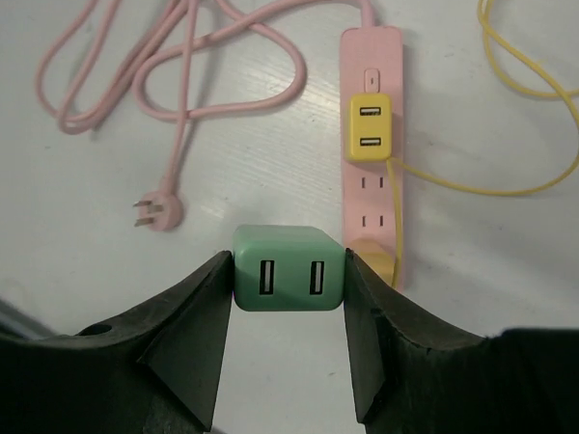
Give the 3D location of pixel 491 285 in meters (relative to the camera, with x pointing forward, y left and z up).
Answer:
(0.284, -0.155, -0.053)

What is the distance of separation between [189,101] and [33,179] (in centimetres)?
19.8

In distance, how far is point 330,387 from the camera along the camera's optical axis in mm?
332

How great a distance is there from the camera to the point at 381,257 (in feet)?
0.78

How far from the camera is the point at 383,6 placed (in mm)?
282

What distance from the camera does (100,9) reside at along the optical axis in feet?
1.15

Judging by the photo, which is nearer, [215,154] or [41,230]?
[215,154]

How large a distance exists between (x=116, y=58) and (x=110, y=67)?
0.01 meters

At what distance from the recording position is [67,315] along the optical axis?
0.41 m

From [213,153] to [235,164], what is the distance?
2.3cm

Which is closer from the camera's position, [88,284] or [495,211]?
[495,211]

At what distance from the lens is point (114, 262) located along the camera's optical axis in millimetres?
381

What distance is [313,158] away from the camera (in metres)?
0.31

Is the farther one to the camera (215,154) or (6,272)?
(6,272)

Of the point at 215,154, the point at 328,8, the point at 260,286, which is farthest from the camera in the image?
the point at 215,154

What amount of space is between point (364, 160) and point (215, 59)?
6.98 inches

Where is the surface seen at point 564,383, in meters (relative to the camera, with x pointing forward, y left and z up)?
(0.030, -0.023, -0.014)

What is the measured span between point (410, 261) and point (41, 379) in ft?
0.93

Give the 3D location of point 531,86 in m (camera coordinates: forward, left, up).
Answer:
(0.261, -0.172, 0.093)

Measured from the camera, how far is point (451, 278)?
29.2 centimetres

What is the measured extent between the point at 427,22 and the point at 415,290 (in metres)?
0.20

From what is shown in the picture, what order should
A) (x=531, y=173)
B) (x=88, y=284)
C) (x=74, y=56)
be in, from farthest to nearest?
(x=88, y=284), (x=74, y=56), (x=531, y=173)

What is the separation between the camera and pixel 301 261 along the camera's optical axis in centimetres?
13.1
